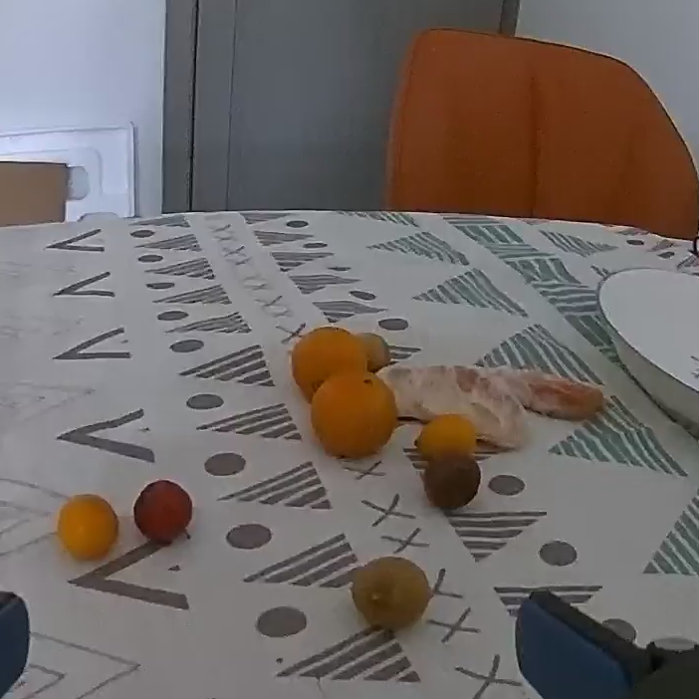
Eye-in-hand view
In a mirrored copy of this image, which would be further right, the red fruit at column 164, row 506 or the small orange fruit at column 352, row 407?
Answer: The red fruit.
If a spotlight sweeping sideways lit the red fruit at column 164, row 506 first and then the dark brown fruit at column 452, row 479, which way was it moving, left or right?
Answer: Right.
